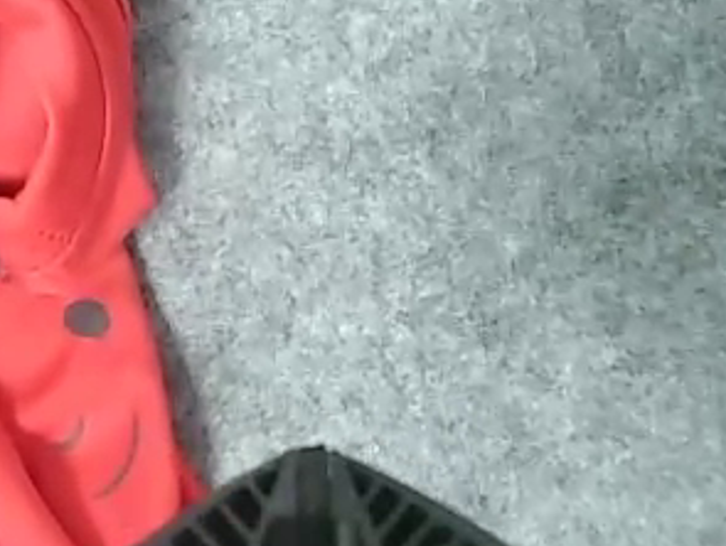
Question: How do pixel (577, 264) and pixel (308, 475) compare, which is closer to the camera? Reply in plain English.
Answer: Looking at pixel (577, 264) and pixel (308, 475), what sits nearer the lens is pixel (308, 475).

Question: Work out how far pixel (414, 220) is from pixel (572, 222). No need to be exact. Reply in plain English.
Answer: Straight-line distance, pixel (414, 220) to pixel (572, 222): 33 millimeters.

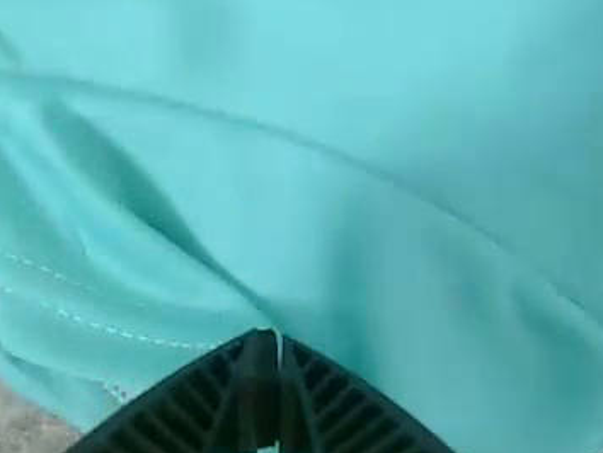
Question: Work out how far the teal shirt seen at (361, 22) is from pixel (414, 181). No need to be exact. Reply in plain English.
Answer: Straight-line distance, the teal shirt seen at (361, 22) to pixel (414, 181): 31 millimeters.

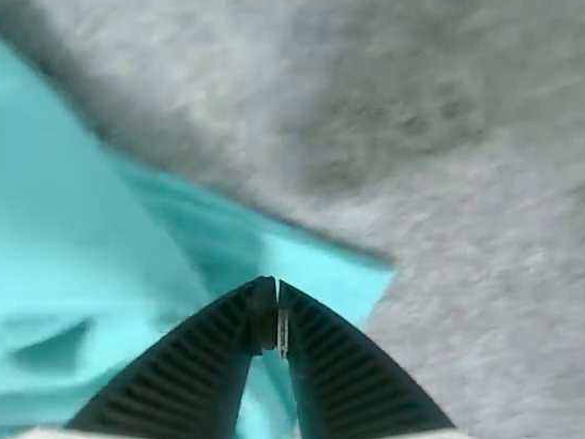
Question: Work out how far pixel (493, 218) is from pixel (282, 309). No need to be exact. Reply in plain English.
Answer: Straight-line distance, pixel (493, 218) to pixel (282, 309): 73 millimeters.

